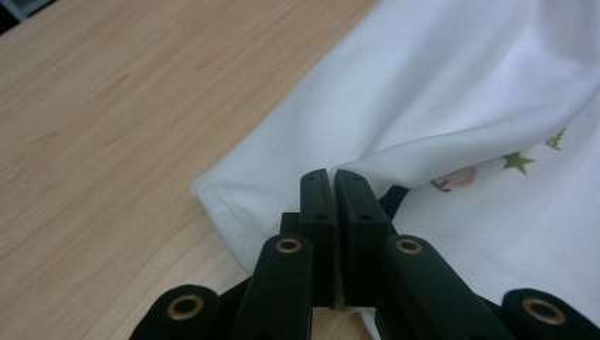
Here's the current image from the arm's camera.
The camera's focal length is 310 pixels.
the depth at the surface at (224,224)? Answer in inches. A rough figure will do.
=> 6
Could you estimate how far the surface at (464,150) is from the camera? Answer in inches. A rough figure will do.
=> 6
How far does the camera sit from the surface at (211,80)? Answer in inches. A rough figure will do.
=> 9
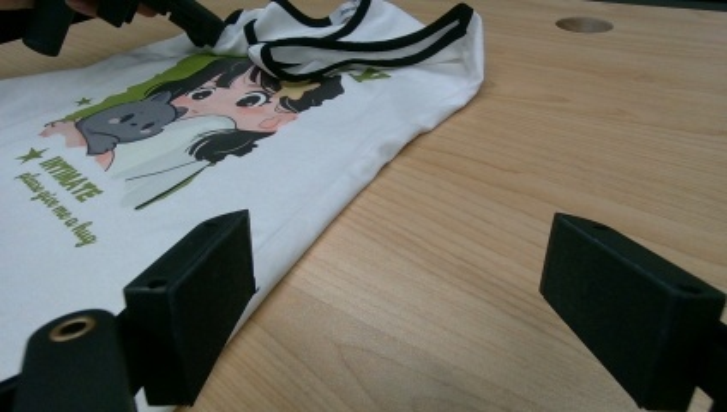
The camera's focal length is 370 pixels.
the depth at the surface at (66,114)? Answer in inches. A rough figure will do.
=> 11
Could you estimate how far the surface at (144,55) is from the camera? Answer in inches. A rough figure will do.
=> 14
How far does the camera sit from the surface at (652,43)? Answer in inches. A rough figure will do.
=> 12
